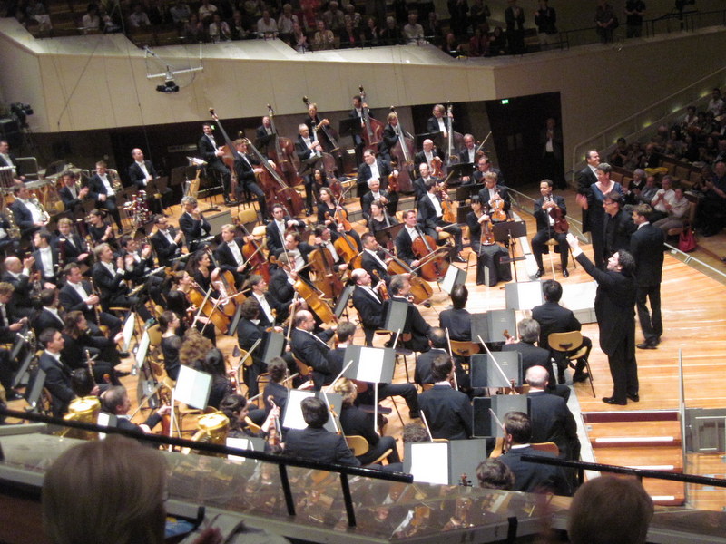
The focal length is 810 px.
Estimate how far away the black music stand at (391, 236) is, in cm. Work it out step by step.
Endpoints: (374, 236), (404, 224)
Actual span ~ 38.0 cm
Apparent span = sqrt((404 - 374)**2 + (236 - 224)**2) = 32 px
Distance = focal length * actual span / apparent span = 810 * 38.0 / 32 = 961.9 cm
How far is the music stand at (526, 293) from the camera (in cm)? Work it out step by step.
Endpoints: (505, 295), (543, 295)
Actual span ~ 34.3 cm
Apparent span = 543 - 505 = 38 px
Distance = focal length * actual span / apparent span = 810 * 34.3 / 38 = 731.1 cm
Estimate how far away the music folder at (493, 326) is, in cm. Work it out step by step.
Endpoints: (471, 326), (516, 326)
Actual span ~ 37.8 cm
Apparent span = 516 - 471 = 45 px
Distance = focal length * actual span / apparent span = 810 * 37.8 / 45 = 680.4 cm
